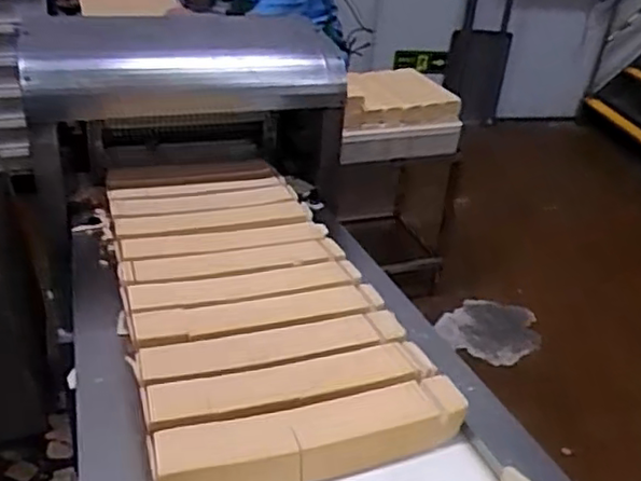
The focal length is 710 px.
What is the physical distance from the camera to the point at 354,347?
103.8 centimetres

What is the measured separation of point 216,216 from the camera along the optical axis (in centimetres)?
148.3

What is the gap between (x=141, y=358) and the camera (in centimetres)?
99.6

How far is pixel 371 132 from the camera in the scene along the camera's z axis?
2.363 metres

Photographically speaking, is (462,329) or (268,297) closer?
(268,297)

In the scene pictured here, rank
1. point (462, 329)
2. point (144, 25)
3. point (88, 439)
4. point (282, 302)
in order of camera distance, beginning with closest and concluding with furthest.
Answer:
point (88, 439), point (282, 302), point (144, 25), point (462, 329)

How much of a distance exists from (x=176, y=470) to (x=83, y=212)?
859 mm

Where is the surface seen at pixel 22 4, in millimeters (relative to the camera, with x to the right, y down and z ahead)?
(-1070, -847, 2611)

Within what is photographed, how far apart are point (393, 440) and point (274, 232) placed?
1.912 ft

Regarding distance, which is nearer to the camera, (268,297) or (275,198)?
(268,297)

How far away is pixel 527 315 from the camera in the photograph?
2815mm

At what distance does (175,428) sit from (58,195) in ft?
2.695

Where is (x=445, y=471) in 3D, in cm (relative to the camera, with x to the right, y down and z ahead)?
(15.7, 29.0, 89.2)

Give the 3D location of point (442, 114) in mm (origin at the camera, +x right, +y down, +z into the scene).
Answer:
(412, -425, 2383)

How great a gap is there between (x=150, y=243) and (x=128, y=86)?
1.109 ft

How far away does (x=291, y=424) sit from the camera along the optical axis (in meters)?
0.874

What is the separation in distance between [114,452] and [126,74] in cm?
82.7

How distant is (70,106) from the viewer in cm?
140.8

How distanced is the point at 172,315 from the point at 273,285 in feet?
0.588

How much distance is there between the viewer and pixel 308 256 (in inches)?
50.96

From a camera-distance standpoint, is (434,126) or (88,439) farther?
(434,126)

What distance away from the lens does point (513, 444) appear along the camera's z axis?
983 millimetres

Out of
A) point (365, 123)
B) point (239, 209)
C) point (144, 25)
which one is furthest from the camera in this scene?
point (365, 123)
